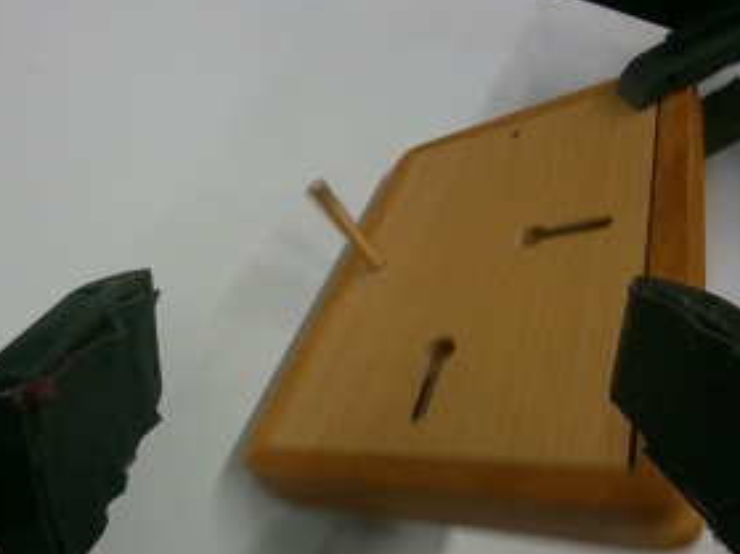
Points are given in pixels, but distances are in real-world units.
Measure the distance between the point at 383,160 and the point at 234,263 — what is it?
0.100m

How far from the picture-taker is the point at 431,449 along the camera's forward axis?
0.139 m

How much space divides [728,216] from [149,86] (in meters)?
0.314

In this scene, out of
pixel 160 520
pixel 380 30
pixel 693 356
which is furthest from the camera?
pixel 380 30

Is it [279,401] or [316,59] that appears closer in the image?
[279,401]

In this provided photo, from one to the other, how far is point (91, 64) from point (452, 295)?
0.243m

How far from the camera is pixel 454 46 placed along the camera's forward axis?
37.4cm

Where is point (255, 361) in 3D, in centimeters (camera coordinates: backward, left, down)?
(-21.1, 4.3, 3.1)

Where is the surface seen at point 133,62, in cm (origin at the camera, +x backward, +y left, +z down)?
(-30.6, 12.8, -11.7)

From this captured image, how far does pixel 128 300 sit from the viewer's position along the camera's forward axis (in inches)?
3.35

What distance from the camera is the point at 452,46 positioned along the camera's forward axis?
1.226 feet

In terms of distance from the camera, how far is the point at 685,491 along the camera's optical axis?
8.2cm

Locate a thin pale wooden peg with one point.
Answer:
[343, 223]

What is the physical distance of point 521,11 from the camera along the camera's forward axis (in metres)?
0.420

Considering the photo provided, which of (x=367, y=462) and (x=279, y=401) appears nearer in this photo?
(x=367, y=462)

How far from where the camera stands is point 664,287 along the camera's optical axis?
0.090 metres

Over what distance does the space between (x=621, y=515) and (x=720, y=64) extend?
15.3 centimetres

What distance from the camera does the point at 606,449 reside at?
0.400 feet
